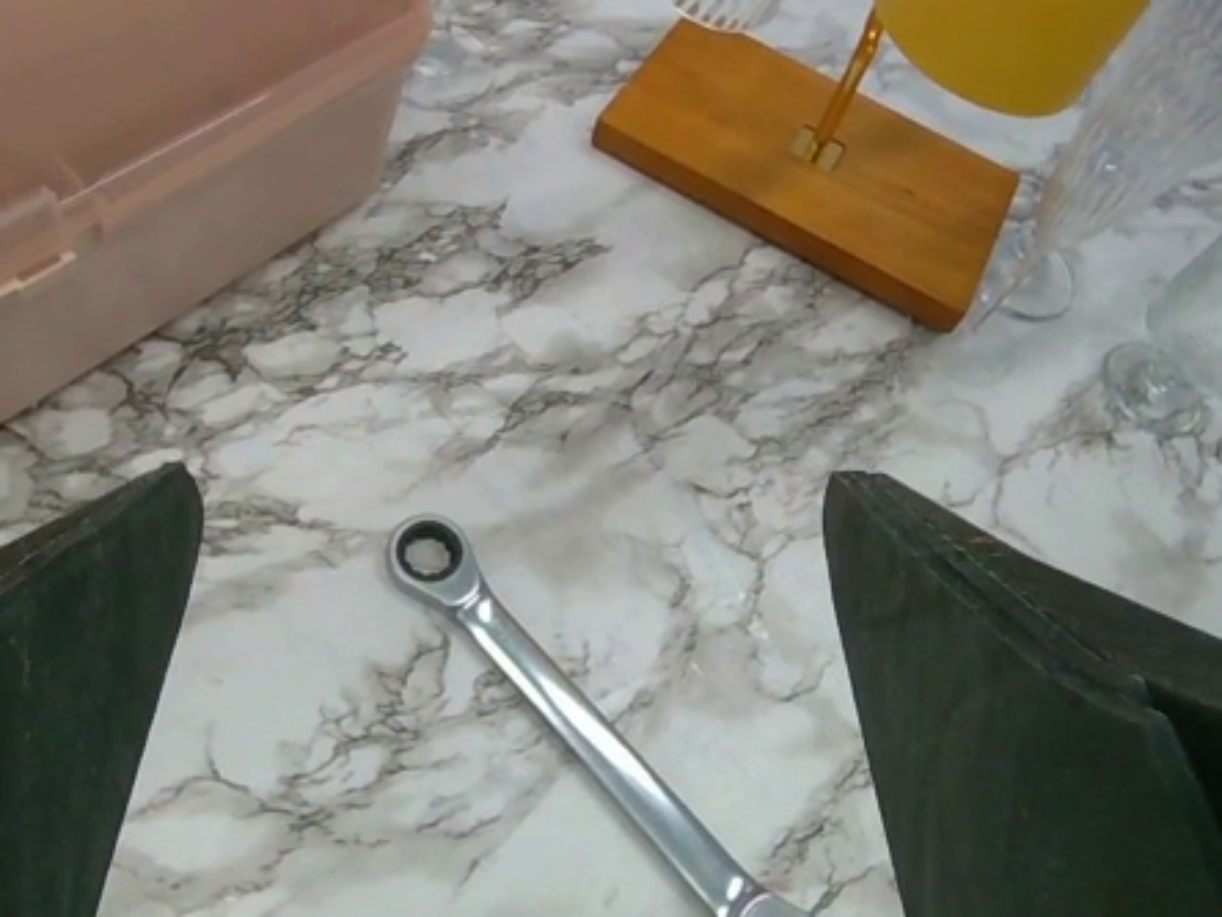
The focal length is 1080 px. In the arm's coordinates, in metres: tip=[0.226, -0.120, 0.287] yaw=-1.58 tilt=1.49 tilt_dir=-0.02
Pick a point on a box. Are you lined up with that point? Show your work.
Box: pixel (50, 6)
Going straight down, the gripper lands at: (380, 871)
Error right in the image ≈ -0.127 m
Error up in the image ≈ 0.191 m
Image right, in the arm's axes = (cos(yaw), sin(yaw)) = (cos(-1.58), sin(-1.58)) = (-0.009, -1.000)
Image up, in the arm's axes = (-sin(yaw), cos(yaw)) = (1.000, -0.009)
Move = error right × image right + error up × image up = -0.127 × (-0.009, -1.000) + 0.191 × (1.000, -0.009) = (0.192, 0.125) m
Target = tip + move = (0.226, -0.120) + (0.192, 0.125) = (0.418, 0.005) m
Length of the move = √(0.192² + 0.125²) = 0.229 m
Lined up (within 0.02 m)? 0.229 ≥ 0.02, so no
